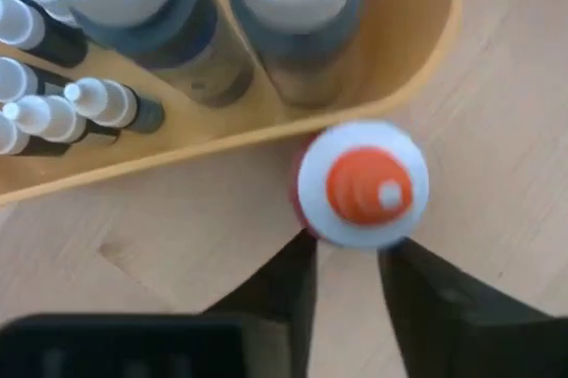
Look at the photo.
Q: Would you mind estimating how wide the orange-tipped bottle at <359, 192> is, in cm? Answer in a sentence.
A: The breadth of the orange-tipped bottle at <359, 192> is about 2.4 cm.
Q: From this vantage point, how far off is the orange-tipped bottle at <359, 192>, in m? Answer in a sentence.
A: Along the camera's viewing axis, the orange-tipped bottle at <359, 192> is 0.058 m out.
